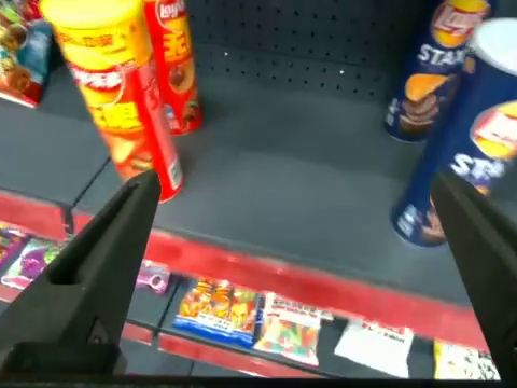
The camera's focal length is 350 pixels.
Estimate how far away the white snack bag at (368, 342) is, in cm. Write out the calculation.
Actual size ~ 12.9 cm
Edge pixels: (342, 335), (407, 353)
Size in pixels = sqrt((407 - 342)**2 + (353 - 335)**2) = 67 px
Distance from the camera = focal length * actual size / size in pixels = 350 * 12.9 / 67 = 67.4 cm
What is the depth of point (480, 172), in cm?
25.3
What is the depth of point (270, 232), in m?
0.372
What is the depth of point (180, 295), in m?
0.763
